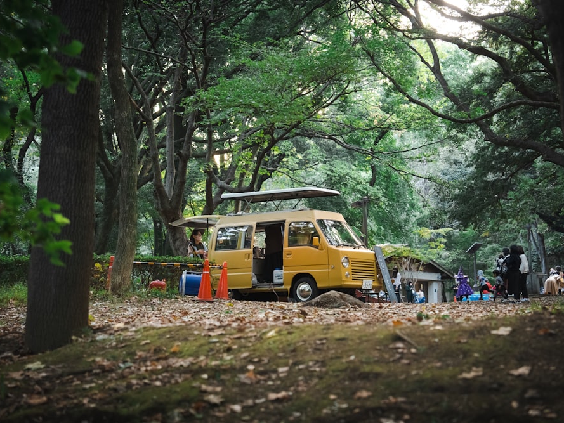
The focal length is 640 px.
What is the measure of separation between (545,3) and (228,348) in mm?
5132

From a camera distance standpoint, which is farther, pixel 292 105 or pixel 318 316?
pixel 292 105

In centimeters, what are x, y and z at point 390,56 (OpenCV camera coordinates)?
(344, -491, 2046)

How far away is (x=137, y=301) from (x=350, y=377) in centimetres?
926

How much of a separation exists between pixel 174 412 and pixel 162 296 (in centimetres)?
1009

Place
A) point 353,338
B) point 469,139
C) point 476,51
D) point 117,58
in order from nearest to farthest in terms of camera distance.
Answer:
point 353,338 → point 117,58 → point 476,51 → point 469,139

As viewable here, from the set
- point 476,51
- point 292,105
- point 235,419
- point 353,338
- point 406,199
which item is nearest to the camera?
point 235,419

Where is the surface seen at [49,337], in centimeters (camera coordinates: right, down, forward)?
(-273, 148, 755)

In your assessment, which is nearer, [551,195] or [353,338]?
[353,338]

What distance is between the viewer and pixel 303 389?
17.9 feet

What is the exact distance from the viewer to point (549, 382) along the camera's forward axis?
5092mm

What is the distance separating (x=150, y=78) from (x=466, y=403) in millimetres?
22010

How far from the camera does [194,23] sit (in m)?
20.7

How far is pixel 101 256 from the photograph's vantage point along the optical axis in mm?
20526

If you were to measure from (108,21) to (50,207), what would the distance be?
32.6 ft

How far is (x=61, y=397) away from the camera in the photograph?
597cm

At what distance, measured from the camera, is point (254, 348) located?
21.4 feet

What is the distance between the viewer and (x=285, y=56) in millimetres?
20720

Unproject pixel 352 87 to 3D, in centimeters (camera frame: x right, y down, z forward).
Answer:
(293, -518, 2685)

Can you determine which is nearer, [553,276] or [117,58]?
[117,58]

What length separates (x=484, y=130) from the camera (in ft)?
63.1

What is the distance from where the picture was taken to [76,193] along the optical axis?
7859 millimetres

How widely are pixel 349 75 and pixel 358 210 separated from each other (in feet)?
43.5
